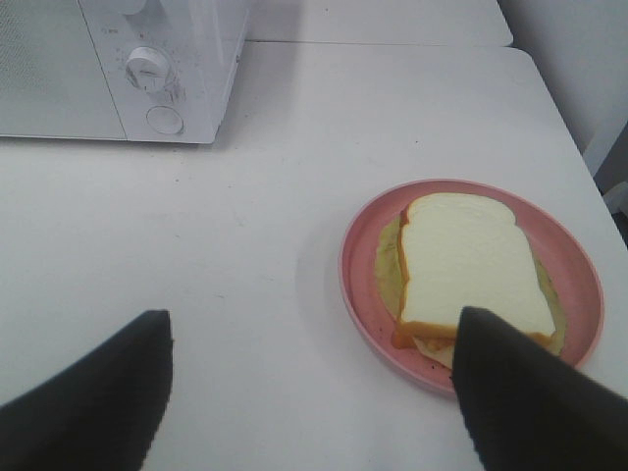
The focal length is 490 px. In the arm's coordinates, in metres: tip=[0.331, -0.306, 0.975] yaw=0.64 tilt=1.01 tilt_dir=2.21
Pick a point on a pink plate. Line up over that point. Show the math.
Pink plate: pixel (357, 270)
Going straight down, the gripper lands: below the picture
Gap right in the picture ≈ 0.046 m
Gap up in the picture ≈ 0.168 m
Picture right, in the arm's axes = (cos(yaw), sin(yaw)) = (cos(0.64), sin(0.64)) = (0.802, 0.597)
Picture up, in the arm's axes = (-sin(yaw), cos(yaw)) = (-0.597, 0.802)
Move = gap right × picture right + gap up × picture up = 0.046 × (0.802, 0.597) + 0.168 × (-0.597, 0.802) = (-0.063, 0.162) m
Target = tip + move = (0.331, -0.306) + (-0.063, 0.162) = (0.268, -0.144) m
Distance to move = √((-0.063)² + 0.162²) = 0.174 m
Already lined up (within 0.02 m)? 0.174 ≥ 0.02, so no
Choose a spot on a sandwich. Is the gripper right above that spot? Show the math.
Sandwich: pixel (471, 260)
Going straight down, the gripper lands: below the picture
Gap right in the picture ≈ 0.128 m
Gap up in the picture ≈ 0.152 m
Picture right, in the arm's axes = (cos(yaw), sin(yaw)) = (cos(0.64), sin(0.64)) = (0.802, 0.597)
Picture up, in the arm's axes = (-sin(yaw), cos(yaw)) = (-0.597, 0.802)
Move = gap right × picture right + gap up × picture up = 0.128 × (0.802, 0.597) + 0.152 × (-0.597, 0.802) = (0.012, 0.198) m
Target = tip + move = (0.331, -0.306) + (0.012, 0.198) = (0.343, -0.108) m
Distance to move = √(0.012² + 0.198²) = 0.198 m
Lined up (within 0.02 m)? 0.198 ≥ 0.02, so no
